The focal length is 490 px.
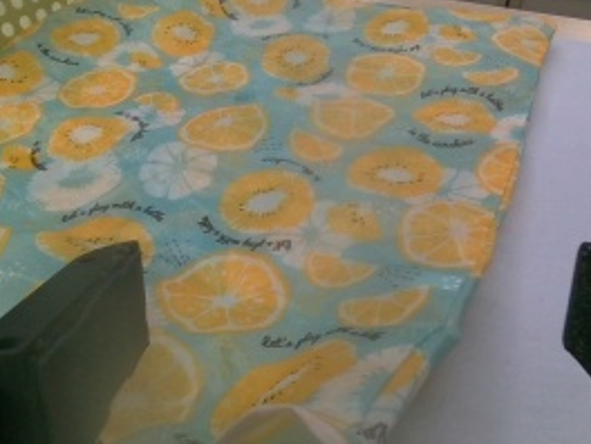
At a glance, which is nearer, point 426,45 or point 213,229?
point 213,229

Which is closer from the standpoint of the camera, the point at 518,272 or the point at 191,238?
the point at 518,272

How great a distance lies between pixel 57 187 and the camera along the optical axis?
25.1 cm

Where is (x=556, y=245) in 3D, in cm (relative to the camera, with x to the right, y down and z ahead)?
(11.2, 1.0, 20.4)

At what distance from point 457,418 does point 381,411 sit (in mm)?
35

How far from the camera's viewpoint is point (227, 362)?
0.543 ft

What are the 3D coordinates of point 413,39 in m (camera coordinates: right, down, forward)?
(0.081, -0.125, 0.334)

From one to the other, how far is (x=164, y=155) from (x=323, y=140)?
0.282 ft

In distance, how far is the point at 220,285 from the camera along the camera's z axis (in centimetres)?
19.9

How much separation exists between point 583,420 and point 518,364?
2.5 centimetres

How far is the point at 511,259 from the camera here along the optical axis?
20.0cm

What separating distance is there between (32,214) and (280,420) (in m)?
0.183

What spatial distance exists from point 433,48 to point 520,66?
0.057m

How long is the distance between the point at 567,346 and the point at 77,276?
0.300 ft

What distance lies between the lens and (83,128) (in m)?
0.287

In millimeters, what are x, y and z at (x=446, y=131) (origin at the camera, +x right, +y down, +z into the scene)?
(82, -49, 262)

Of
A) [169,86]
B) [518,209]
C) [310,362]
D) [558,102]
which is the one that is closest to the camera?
[310,362]

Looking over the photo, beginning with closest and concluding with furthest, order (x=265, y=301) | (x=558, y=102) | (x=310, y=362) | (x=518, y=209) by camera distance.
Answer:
(x=310, y=362), (x=265, y=301), (x=518, y=209), (x=558, y=102)

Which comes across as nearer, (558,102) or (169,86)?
(558,102)

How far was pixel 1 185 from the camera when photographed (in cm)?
25.3

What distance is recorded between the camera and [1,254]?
19.5cm

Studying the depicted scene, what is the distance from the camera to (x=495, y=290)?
189 mm

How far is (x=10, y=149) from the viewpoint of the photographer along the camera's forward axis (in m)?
0.278
